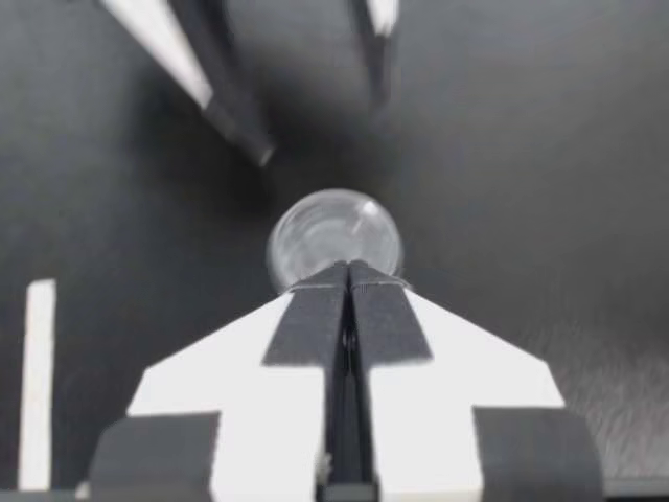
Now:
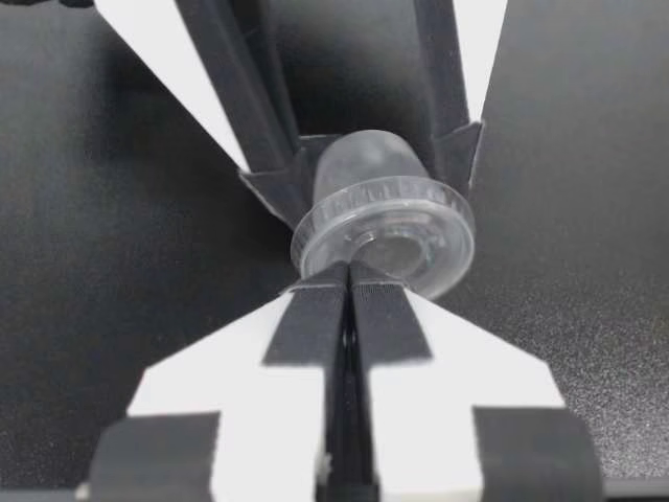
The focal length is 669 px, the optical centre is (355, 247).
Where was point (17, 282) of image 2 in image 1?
[115, 323]
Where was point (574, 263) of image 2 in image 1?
[509, 285]
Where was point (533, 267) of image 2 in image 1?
[479, 290]
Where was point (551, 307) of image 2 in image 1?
[494, 318]
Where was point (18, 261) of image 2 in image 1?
[115, 309]
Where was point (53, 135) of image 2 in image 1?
[133, 219]
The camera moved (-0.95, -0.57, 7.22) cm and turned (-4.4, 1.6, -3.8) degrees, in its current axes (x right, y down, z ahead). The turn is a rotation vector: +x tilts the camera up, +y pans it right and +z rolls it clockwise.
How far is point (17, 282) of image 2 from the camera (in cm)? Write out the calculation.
Match in image 1: (115, 323)
Lens distortion: small
Corrected for the turn = (115, 323) rotated by (4.4, -1.6, 3.8) degrees = (92, 255)
Parallax in x = 92 - 17 = 75 px
Pixels from centre = 92 - 355 = -263 px
Depth = (focal length * move right - pixels from centre * move ahead) / parallax = (669 * (-0.95) - (-263) * 7.22) / 75 = (-635.55 - (-1898.86)) / 75 = 1263.31 / 75 = 16.8 cm
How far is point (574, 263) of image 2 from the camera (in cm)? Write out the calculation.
Match in image 1: (509, 285)
Lens distortion: small
Corrected for the turn = (509, 285) rotated by (4.4, -1.6, 3.8) degrees = (488, 243)
Parallax in x = 488 - 574 = -86 px
Pixels from centre = 488 - 355 = 133 px
Depth = (focal length * move right - pixels from centre * move ahead) / parallax = (669 * (-0.95) - 133 * 7.22) / (-86) = (-635.55 - 960.26) / (-86) = -1595.81 / (-86) = 18.6 cm
